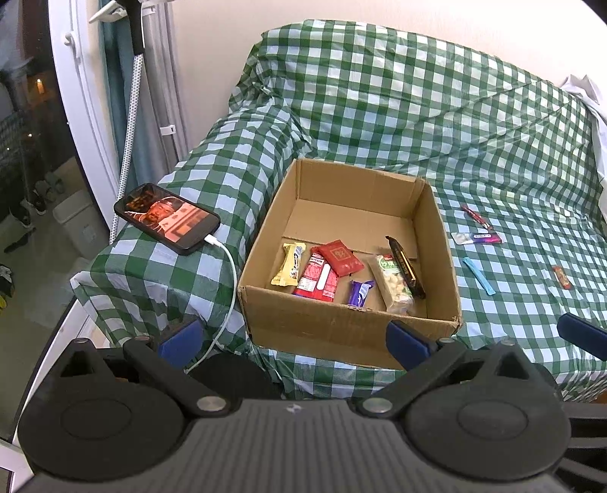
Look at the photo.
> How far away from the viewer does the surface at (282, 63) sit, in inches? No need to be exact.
26 inches
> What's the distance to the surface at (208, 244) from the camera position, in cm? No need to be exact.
34 centimetres
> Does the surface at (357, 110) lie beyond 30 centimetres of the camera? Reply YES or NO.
YES
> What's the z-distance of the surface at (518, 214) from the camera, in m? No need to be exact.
0.64 metres
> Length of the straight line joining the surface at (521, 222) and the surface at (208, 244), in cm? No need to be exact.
82 centimetres
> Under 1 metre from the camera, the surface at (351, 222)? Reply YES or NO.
YES
